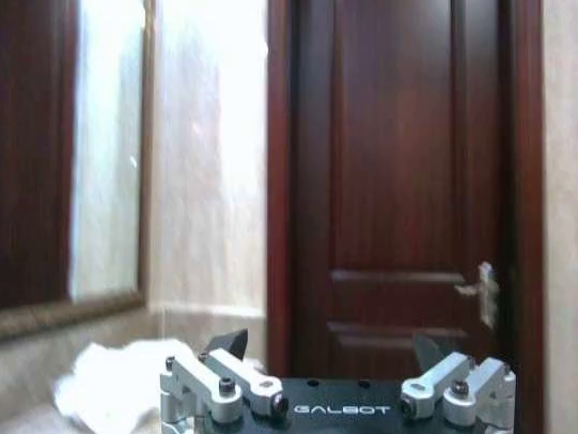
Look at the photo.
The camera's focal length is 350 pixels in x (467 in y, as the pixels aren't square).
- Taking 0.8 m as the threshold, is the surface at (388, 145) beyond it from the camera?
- Yes.
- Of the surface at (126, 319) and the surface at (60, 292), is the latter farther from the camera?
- Yes.
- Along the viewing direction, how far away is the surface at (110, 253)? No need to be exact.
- Maybe 1.3 m.
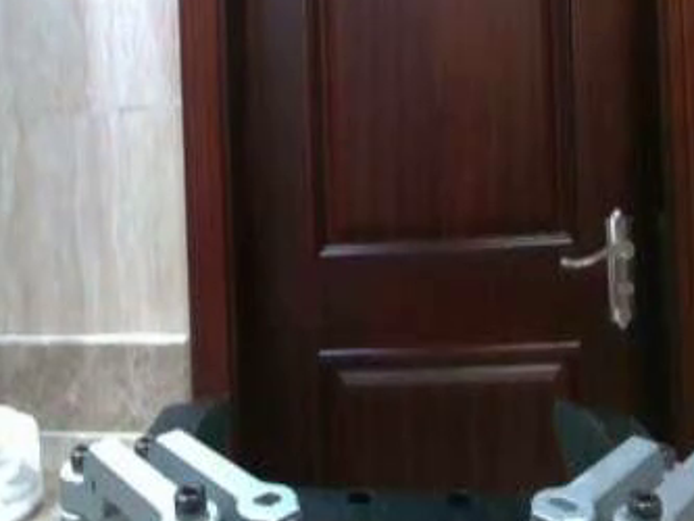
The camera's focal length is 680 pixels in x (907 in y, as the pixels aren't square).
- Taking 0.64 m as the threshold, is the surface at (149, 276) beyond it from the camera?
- Yes.
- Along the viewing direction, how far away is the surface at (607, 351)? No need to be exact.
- Maybe 1.2 m.
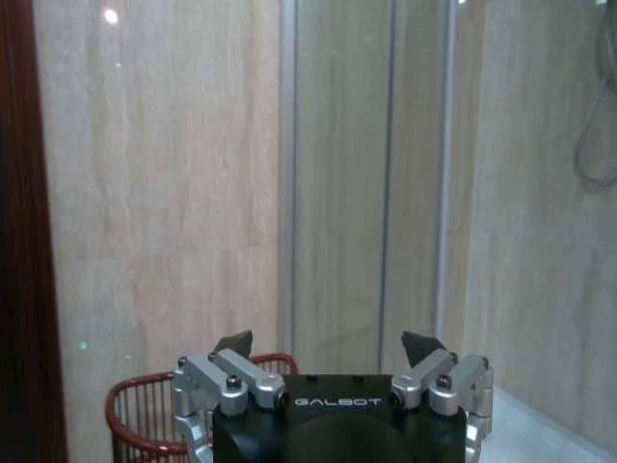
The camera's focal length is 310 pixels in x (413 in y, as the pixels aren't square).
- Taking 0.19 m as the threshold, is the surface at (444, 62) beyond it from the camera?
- Yes.
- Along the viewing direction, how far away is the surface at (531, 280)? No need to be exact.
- Maybe 1.1 m.
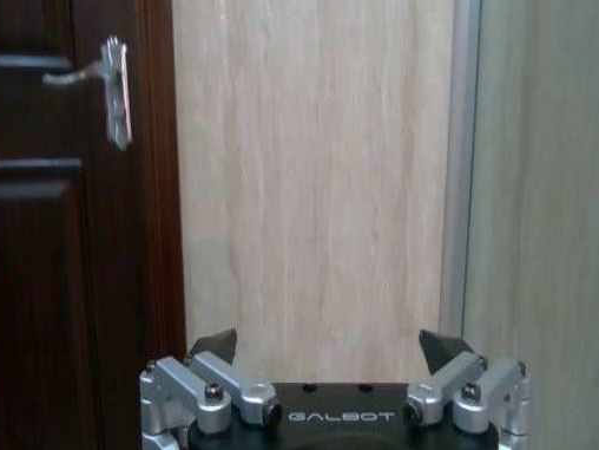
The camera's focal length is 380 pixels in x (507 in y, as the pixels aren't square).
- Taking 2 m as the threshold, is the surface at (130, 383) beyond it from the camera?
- No.
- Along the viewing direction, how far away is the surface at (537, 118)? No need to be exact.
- Maybe 0.8 m.
